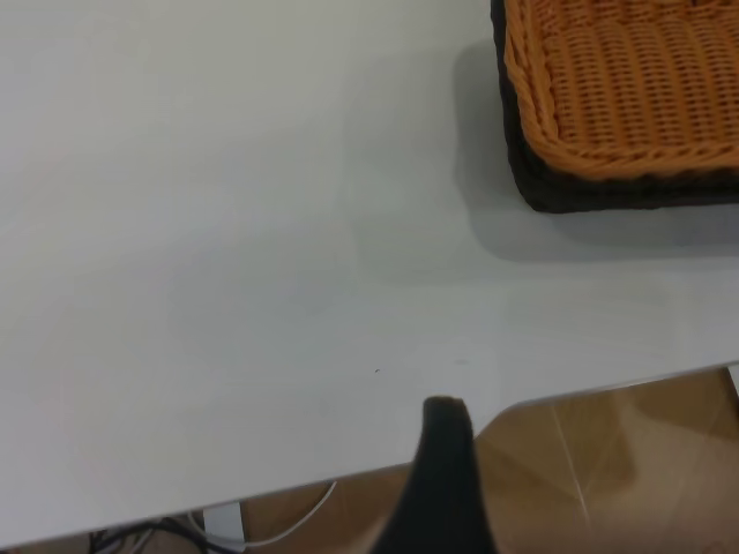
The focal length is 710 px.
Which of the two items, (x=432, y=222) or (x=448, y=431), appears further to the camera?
(x=432, y=222)

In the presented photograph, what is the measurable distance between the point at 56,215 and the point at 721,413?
50.44 inches

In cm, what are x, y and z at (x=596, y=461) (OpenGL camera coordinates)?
(41.2, -33.1, -133.9)

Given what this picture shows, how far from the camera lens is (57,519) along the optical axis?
1.509 feet

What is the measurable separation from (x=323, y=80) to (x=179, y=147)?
0.425 feet

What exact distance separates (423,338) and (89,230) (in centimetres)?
26.1

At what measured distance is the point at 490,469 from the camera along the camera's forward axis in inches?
52.11

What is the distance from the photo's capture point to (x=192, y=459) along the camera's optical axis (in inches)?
18.74

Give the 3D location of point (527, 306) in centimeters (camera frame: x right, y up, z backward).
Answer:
(11.1, -1.6, -52.3)

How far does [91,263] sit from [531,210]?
0.33m

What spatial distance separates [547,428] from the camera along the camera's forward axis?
1.35 meters

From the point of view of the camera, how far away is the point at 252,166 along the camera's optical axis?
21.86 inches

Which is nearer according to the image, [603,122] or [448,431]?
[448,431]

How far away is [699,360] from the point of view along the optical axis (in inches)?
20.19

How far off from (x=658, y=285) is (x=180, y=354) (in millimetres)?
354

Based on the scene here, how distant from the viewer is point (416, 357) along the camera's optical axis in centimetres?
50.6

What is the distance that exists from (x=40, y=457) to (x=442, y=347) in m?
0.28

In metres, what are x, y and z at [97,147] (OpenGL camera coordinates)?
(-0.218, 0.108, -0.556)

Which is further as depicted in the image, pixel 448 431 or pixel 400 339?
pixel 400 339

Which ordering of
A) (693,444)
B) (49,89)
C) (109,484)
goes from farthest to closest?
(693,444) → (49,89) → (109,484)

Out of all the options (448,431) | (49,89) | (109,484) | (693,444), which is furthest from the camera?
(693,444)

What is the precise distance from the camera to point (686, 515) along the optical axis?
1.32 metres

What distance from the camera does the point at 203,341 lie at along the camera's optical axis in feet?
1.66
